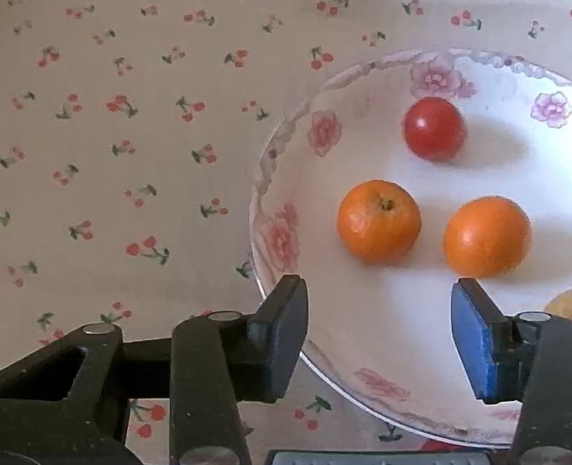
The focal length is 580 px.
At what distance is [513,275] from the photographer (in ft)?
0.743

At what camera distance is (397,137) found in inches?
10.14

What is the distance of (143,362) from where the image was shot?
0.098 metres

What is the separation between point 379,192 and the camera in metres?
0.222

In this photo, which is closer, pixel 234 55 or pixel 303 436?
pixel 303 436

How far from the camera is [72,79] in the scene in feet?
0.967

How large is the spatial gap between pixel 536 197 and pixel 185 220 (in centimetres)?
15.8

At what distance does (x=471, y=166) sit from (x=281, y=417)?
0.139 m

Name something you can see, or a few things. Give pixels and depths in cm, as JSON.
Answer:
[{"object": "cherry-print cloth", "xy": [76, 138], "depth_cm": 27.3}, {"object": "plain orange", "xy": [487, 237], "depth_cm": 20.7}, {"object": "red tomato", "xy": [434, 127], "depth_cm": 24.1}, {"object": "stem-up orange", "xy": [378, 220], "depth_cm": 21.8}]

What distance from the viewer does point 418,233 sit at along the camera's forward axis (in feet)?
0.737

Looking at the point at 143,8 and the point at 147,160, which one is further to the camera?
the point at 143,8

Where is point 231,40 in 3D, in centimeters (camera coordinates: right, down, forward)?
(-3.2, -10.6, 31.0)

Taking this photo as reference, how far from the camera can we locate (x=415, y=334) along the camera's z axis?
216 millimetres

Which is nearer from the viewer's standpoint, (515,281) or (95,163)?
(515,281)

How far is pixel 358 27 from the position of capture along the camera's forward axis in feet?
1.024

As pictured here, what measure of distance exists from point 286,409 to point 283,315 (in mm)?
101

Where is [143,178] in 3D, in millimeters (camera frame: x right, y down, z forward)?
(-66, -24, 261)

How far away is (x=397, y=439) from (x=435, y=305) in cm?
5.5
